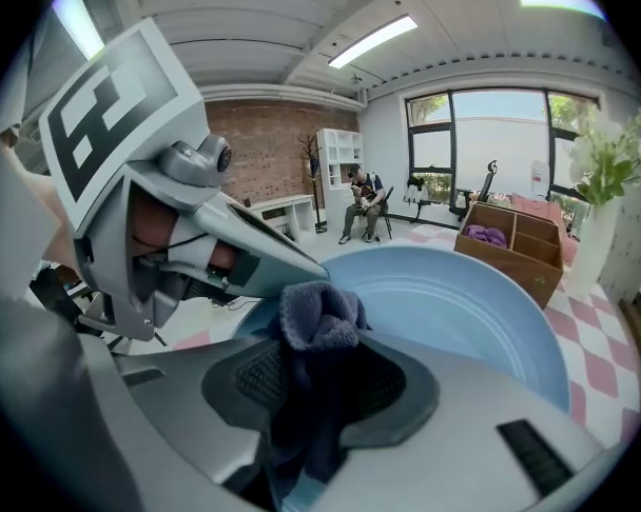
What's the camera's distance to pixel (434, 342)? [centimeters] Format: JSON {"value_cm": 9.3}
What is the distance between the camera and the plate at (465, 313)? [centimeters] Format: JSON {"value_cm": 8.7}
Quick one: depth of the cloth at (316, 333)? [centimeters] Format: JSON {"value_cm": 7.9}
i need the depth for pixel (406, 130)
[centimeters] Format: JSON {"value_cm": 242.6}
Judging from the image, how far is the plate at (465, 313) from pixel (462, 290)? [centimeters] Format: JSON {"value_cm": 1.7}
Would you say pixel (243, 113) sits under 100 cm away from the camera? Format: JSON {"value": false}
